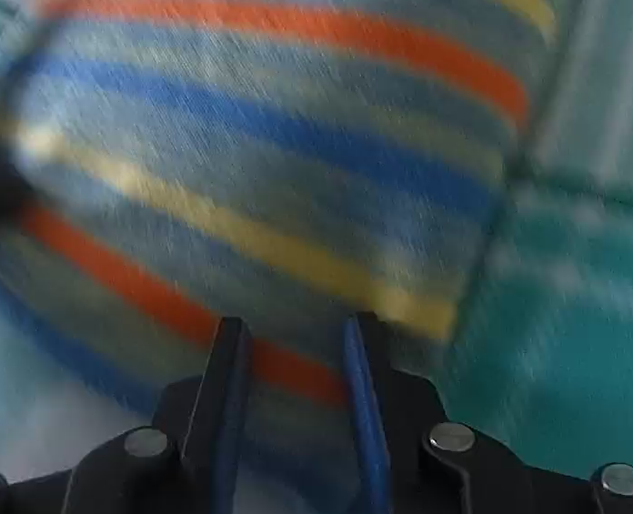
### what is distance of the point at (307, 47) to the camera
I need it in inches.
~4.9 in

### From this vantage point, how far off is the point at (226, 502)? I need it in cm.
~7.5 cm

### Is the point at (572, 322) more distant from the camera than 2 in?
yes

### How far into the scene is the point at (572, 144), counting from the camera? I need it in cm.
~11.4 cm

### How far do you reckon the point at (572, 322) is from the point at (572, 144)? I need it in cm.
~4.0 cm

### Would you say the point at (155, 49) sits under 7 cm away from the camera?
no

